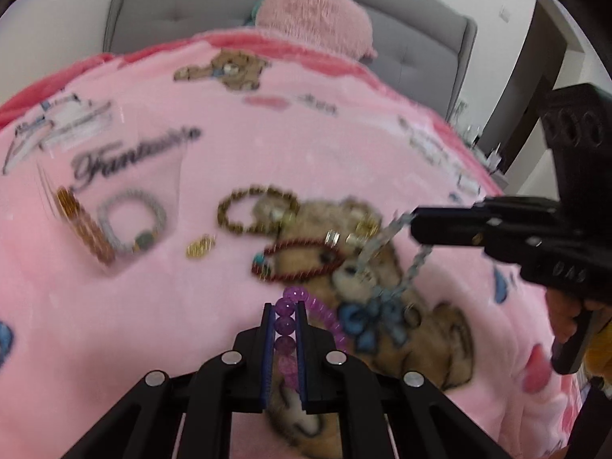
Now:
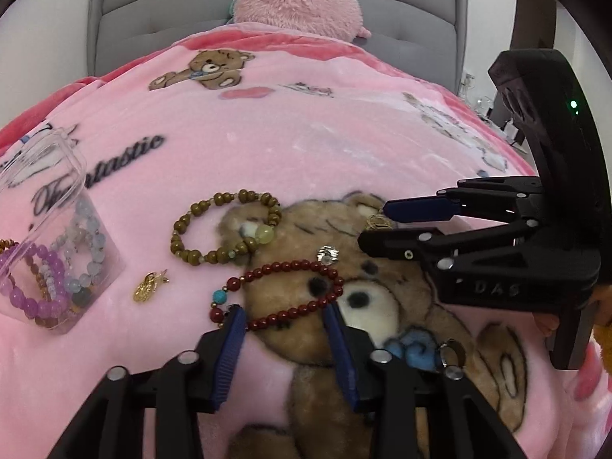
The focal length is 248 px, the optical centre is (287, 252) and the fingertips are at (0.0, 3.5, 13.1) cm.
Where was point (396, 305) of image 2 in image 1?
[376, 279]
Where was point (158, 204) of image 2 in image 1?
[202, 186]
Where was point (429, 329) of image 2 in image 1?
[397, 296]
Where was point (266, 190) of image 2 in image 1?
[288, 188]
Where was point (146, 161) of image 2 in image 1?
[187, 150]
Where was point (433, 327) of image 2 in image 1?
[400, 296]
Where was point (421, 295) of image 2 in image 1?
[393, 275]
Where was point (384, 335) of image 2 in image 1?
[367, 296]
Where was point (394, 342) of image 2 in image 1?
[374, 300]
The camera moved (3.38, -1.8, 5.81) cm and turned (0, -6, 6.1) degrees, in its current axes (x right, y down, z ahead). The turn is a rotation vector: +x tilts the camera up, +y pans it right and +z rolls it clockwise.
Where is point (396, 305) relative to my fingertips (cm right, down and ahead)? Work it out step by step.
Match in image 1: (376, 279)
Lens distortion: too large to triangulate
Depth ≈ 12.8 cm
Right of the camera ≈ 6.2 cm
Down from the camera ≈ 3.0 cm
Offset = (right, down, depth) - fingertips = (6.2, 3.0, 12.8) - (0.0, 3.5, 13.1) = (6.2, -0.5, -0.3) cm
Between the fingers? no
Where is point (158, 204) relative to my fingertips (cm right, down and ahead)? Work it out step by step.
Match in image 1: (202, 186)
Lens distortion: too large to triangulate
Depth ≈ 16.3 cm
Right of the camera ≈ -9.5 cm
Down from the camera ≈ -3.5 cm
Offset = (right, down, depth) - fingertips = (-9.5, -3.5, 16.3) - (0.0, 3.5, 13.1) = (-9.5, -7.0, 3.2) cm
Between the fingers? no
